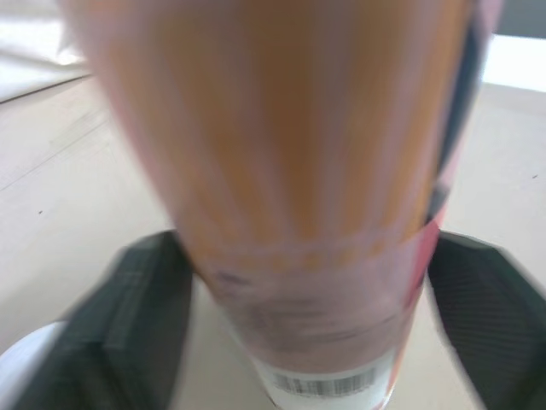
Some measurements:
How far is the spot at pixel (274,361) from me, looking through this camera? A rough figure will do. 7 cm
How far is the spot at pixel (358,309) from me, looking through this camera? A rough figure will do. 6 cm
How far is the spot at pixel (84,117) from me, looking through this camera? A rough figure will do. 31 cm
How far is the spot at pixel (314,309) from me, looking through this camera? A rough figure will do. 6 cm
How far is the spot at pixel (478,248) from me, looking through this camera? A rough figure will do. 7 cm
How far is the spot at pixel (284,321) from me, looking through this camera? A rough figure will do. 6 cm
